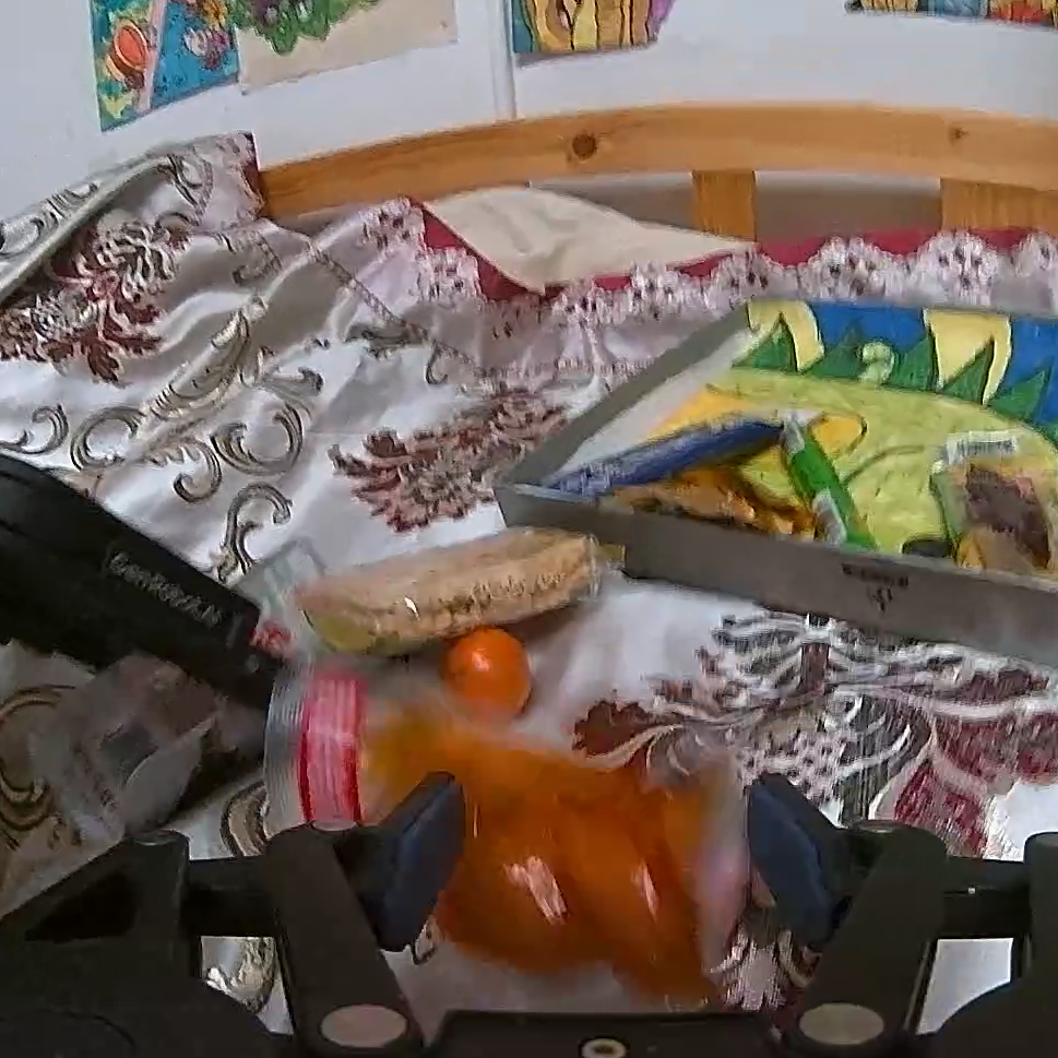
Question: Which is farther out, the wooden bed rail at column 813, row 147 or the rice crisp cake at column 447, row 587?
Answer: the wooden bed rail

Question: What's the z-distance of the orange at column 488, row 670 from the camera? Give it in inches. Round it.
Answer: 11 in

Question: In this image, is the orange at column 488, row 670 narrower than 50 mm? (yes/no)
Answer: yes

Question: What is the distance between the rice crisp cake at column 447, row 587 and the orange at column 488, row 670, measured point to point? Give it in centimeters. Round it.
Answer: 3 cm

